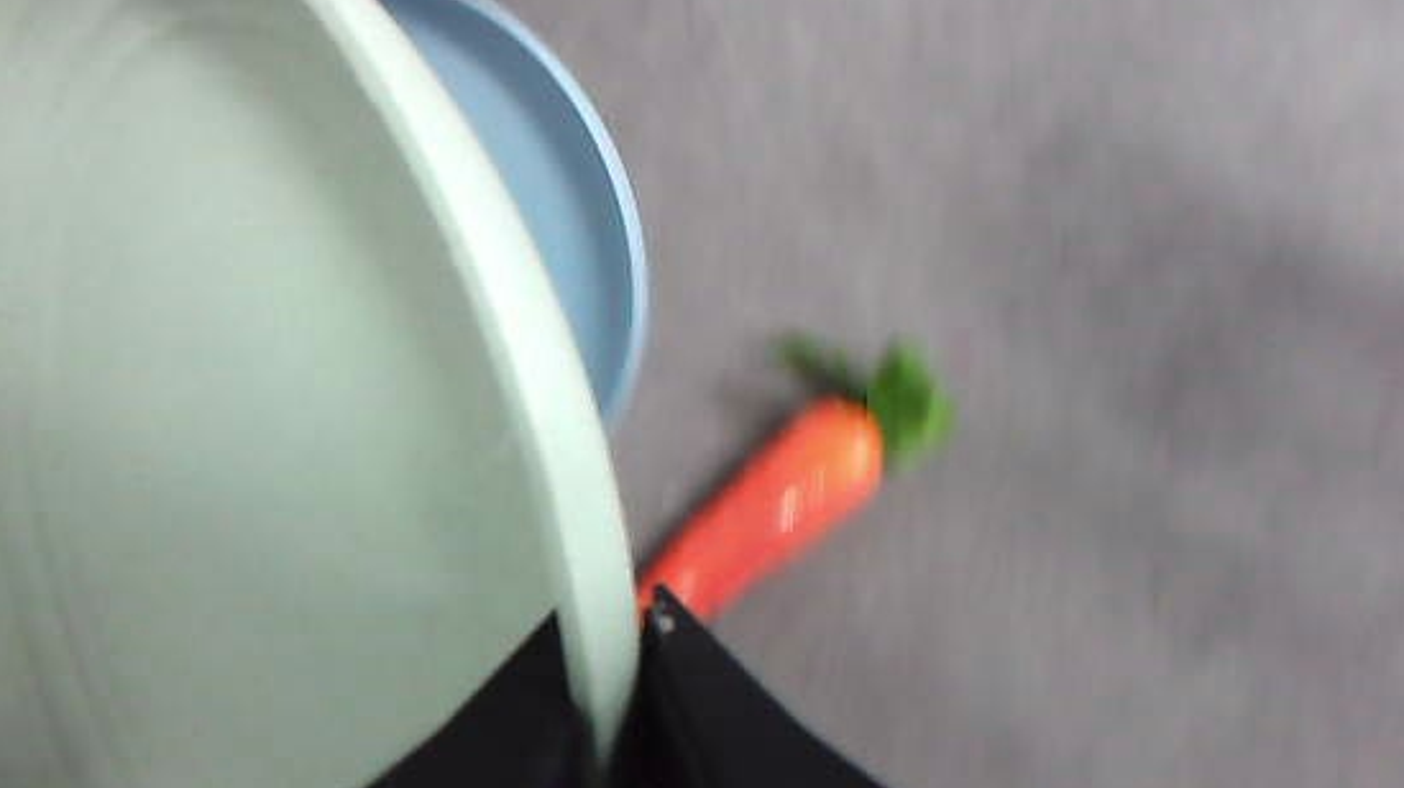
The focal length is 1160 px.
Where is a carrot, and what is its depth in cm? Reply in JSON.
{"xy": [870, 425], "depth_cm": 48.1}
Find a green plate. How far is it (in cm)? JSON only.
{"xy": [251, 464], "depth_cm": 17.3}
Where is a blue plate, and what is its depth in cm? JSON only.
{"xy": [553, 152], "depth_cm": 39.6}
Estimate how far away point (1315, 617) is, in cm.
47.2
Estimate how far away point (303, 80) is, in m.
0.15
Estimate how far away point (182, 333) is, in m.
0.18
